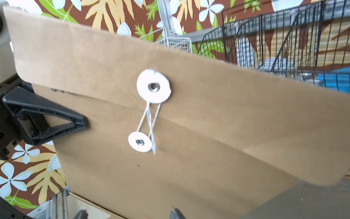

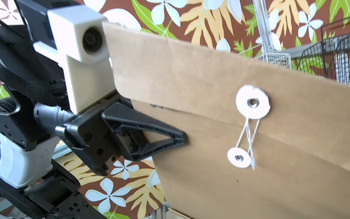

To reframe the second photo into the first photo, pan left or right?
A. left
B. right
B.

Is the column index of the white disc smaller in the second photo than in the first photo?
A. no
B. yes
A.

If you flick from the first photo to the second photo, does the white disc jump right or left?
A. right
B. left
A.

